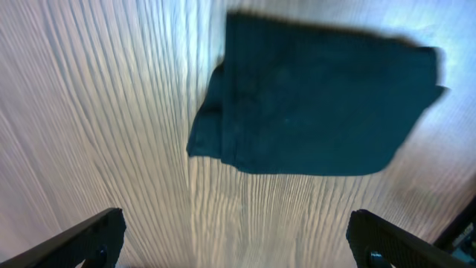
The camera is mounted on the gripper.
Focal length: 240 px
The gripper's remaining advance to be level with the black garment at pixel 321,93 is 5 inches.
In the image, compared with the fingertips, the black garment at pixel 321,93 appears higher.
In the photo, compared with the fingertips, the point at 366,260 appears lower.
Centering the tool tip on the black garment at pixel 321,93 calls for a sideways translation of 3 inches right.
